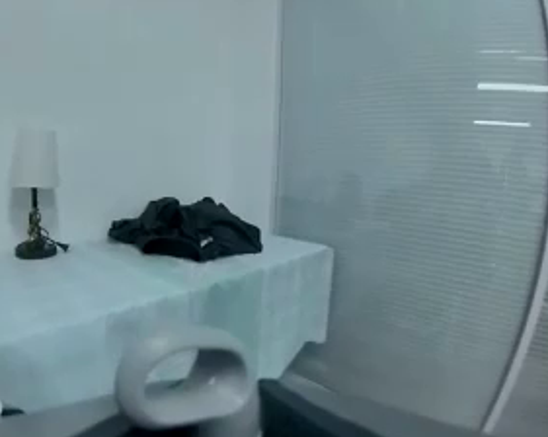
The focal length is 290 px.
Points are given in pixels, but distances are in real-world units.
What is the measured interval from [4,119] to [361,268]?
132.3 centimetres

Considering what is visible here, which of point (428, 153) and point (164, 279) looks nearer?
point (164, 279)

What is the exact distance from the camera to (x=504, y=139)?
826 millimetres

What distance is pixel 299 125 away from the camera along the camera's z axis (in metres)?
1.233

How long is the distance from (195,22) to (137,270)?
1.111m

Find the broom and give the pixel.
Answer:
(194, 414)

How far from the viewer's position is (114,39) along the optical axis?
2.878 ft

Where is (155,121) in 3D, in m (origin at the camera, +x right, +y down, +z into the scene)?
(-0.460, -0.386, 1.068)

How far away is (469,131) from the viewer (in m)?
0.886

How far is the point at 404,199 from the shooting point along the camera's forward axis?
3.363ft

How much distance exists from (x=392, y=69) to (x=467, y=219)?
0.588 meters

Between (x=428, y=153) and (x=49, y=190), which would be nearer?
(x=49, y=190)

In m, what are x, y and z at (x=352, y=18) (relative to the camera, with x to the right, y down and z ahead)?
(0.328, -0.799, 1.059)

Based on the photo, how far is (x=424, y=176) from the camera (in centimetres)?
98.3

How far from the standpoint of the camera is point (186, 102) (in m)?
1.173

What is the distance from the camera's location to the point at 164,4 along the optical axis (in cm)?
101.2

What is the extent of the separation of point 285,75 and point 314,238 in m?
0.730

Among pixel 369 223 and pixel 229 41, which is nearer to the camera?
pixel 369 223
